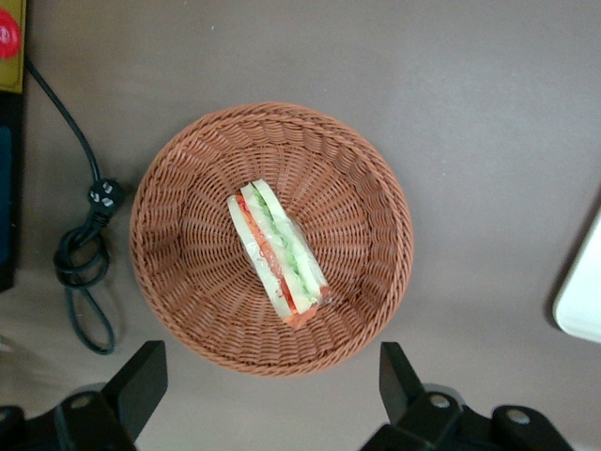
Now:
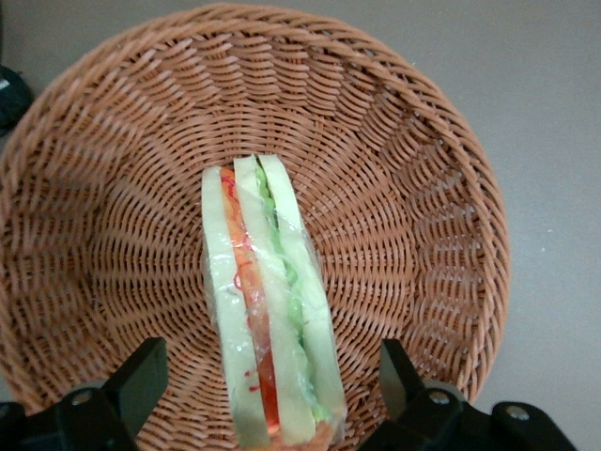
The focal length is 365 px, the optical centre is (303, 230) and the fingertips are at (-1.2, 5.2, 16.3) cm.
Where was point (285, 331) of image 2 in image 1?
[287, 269]
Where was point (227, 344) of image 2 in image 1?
[264, 281]
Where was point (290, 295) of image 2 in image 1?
[286, 252]
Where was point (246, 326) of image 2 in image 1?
[270, 272]
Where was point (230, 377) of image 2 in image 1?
[269, 294]
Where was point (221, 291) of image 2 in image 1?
[255, 260]
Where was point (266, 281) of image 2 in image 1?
[274, 249]
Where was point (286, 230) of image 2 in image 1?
[278, 220]
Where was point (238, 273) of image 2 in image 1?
[260, 249]
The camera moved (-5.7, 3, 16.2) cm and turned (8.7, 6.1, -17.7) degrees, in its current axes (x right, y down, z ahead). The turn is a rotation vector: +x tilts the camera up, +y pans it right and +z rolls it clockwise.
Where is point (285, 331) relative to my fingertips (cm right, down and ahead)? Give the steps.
Same point in image 1: (287, 269)
Lens distortion: small
Without the rotation = (287, 269) rotated by (-8.7, -6.1, 17.7) degrees = (227, 313)
Disparity in x = 227 − 285 = -58 px
Pixels from centre = 227 − 303 = -76 px
Depth = (focal length × move right − pixels from centre × move ahead) / disparity = (365 × (-5.7) − (-76) × 16.2) / (-58) = (-2080.5 − (-1231.2)) / (-58) = -849.3 / (-58) = 14.6 cm
Right of the camera = (x − centre x) × depth / focal length = (285 − 303) × 14.6 / 365 = -0.7 cm
Down from the camera = (y − centre y) × depth / focal length = (331 − 230) × 14.6 / 365 = 4.0 cm
Offset = (right, down, depth) − fingertips = (-0.7, 4.0, 14.6) − (-1.2, 5.2, 16.3) = (0.5, -1.2, -1.7) cm
If I closed now, would that point be between the fingertips? maybe
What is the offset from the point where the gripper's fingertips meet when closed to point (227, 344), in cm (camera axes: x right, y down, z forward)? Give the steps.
Same point in image 1: (264, 281)
Lens distortion: small
Without the rotation = (264, 281) rotated by (-8.7, -6.1, 17.7) degrees = (200, 319)
Disparity in x = 200 − 227 = -27 px
Pixels from centre = 200 − 303 = -103 px
Depth = (focal length × move right − pixels from centre × move ahead) / disparity = (365 × (-5.7) − (-103) × 16.2) / (-27) = (-2080.5 − (-1668.6)) / (-27) = -411.9 / (-27) = 15.3 cm
Right of the camera = (x − centre x) × depth / focal length = (227 − 303) × 15.3 / 365 = -3.2 cm
Down from the camera = (y − centre y) × depth / focal length = (344 − 230) × 15.3 / 365 = 4.8 cm
Offset = (right, down, depth) − fingertips = (-3.2, 4.8, 15.3) − (-1.2, 5.2, 16.3) = (-2.0, -0.4, -1.0) cm
If I closed now, would that point be between the fingertips? yes
